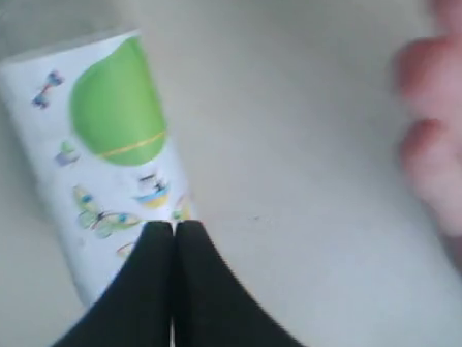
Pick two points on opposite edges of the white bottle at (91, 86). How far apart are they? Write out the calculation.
Physical span ~ 5.5 cm
Opposite edges: (12, 118), (146, 65)
Apparent span = sqrt((146 - 12)**2 + (118 - 65)**2) = 144 px
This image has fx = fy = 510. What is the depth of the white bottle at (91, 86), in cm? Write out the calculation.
Distance = focal length * physical span / apparent span = 510 * 5.5 / 144 = 19.5 cm
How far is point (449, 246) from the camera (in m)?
0.281
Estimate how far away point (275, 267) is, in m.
0.282
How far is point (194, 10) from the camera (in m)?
0.247
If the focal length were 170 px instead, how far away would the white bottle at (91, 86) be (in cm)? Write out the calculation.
Distance = focal length * physical span / apparent span = 170 * 5.5 / 144 = 6.5 cm
